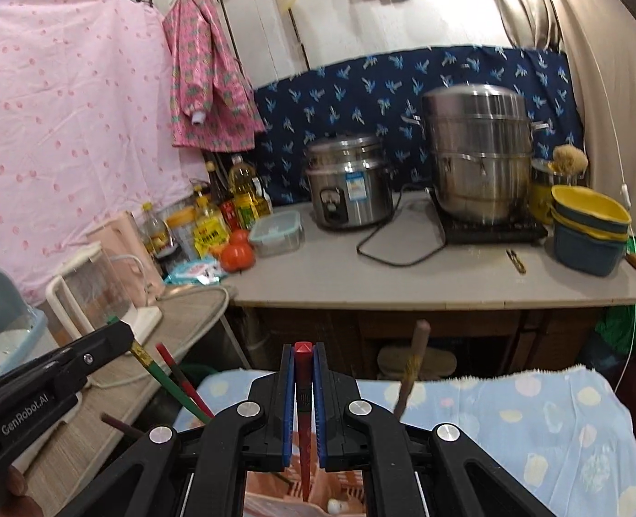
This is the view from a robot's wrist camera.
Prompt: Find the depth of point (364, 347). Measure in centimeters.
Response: About 76.8 centimeters

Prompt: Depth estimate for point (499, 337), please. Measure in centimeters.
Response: About 70.1 centimeters

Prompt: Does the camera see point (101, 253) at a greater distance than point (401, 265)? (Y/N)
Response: N

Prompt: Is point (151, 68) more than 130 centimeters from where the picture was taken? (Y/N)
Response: N

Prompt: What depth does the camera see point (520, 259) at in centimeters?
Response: About 52.0 centimeters

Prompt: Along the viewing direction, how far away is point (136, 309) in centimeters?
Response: About 55.3 centimeters

